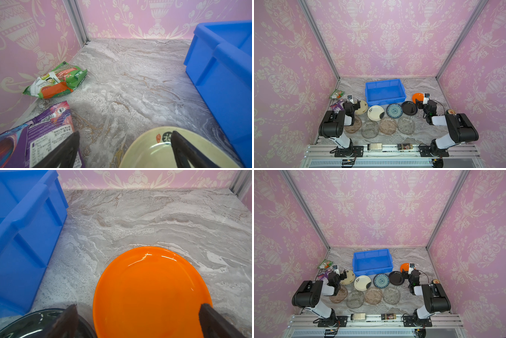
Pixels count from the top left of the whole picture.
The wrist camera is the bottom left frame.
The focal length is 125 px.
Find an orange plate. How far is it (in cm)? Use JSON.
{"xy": [151, 285], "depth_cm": 18.8}
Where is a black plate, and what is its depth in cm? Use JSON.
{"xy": [26, 328], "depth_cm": 14.5}
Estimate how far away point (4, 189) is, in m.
0.262
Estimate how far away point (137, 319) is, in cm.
16.1
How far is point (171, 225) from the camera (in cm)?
28.0
